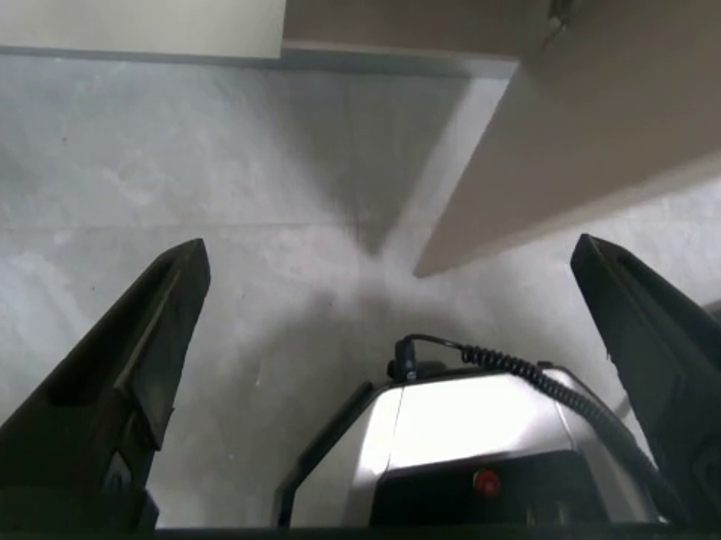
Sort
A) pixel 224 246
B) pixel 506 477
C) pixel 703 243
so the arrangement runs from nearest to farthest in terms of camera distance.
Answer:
pixel 506 477, pixel 224 246, pixel 703 243

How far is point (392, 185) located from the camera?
794mm

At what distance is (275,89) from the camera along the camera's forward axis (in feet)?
2.476

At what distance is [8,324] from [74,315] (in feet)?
0.282

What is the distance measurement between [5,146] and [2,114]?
0.138 feet

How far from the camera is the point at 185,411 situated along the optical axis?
713mm

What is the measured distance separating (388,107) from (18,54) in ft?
1.752

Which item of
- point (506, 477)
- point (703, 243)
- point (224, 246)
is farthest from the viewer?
point (703, 243)

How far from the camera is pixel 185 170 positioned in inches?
28.50

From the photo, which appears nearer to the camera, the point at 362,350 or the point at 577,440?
the point at 577,440

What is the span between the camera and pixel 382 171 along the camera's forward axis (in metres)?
0.791

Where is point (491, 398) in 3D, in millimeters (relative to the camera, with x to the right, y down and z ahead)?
(158, 154, 586)

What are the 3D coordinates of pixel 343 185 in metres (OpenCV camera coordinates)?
(-0.027, -0.135, 0.775)

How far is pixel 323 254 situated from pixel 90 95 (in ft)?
1.326

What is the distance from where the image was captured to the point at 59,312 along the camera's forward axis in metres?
0.686

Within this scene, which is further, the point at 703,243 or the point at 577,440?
the point at 703,243

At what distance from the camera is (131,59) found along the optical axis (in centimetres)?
70.2

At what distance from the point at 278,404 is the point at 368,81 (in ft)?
1.735

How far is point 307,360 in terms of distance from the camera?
2.486ft

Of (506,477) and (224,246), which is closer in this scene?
(506,477)

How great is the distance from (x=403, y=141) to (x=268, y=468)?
55.7 centimetres

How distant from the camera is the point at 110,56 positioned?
0.692 meters

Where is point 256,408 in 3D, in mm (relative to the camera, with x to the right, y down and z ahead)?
(-158, 210, 737)
